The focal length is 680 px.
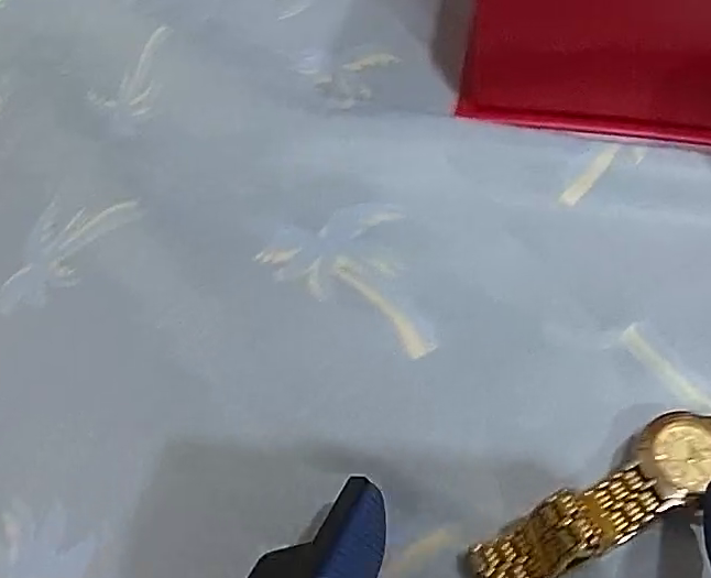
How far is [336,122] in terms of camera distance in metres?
0.211

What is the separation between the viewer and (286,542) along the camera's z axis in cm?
12.6

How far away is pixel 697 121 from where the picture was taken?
0.190 meters

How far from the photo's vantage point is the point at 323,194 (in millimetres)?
190

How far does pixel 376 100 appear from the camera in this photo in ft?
0.724

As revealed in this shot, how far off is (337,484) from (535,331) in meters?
0.057

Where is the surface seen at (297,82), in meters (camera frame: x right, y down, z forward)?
(-0.023, -0.072, 0.232)

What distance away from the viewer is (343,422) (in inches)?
5.62

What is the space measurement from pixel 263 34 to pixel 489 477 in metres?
0.199

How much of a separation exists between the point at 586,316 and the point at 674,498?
0.169ft

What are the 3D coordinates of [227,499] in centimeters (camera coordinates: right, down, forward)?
(-2.8, 4.2, 13.4)

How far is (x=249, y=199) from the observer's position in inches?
7.62

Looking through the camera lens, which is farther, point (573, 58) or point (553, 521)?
point (573, 58)

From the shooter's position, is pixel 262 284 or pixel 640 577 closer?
pixel 640 577

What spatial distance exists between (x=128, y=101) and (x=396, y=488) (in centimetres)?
17.8

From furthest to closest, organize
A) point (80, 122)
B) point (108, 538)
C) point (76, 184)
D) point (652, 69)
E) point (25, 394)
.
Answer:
point (80, 122), point (76, 184), point (652, 69), point (25, 394), point (108, 538)

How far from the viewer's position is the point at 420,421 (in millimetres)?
140

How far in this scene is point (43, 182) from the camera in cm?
21.5

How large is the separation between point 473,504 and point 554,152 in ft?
0.357

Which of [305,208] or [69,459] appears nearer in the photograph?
[69,459]

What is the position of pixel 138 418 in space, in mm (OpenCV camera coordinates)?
(-51, 29, 150)

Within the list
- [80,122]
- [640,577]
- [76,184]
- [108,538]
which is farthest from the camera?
[80,122]

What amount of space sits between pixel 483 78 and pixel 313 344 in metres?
0.101
